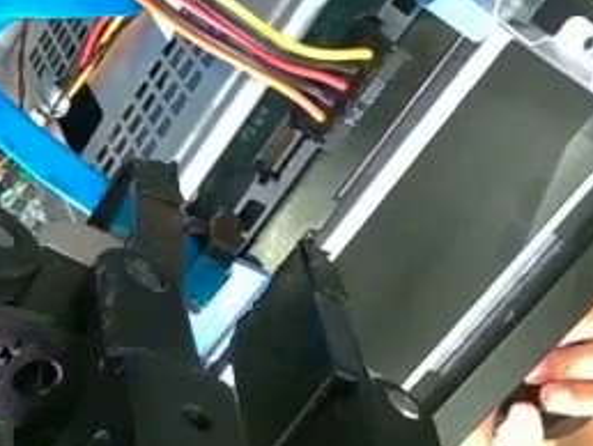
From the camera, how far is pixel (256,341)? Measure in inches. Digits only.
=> 5.8
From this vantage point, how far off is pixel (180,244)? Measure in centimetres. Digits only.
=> 13.0
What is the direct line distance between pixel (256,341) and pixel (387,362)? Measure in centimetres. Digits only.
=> 10.5
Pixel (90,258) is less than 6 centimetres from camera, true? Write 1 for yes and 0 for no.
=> 0
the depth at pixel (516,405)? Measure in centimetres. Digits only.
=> 48.1
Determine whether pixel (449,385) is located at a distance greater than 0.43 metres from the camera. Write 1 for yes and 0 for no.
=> 0
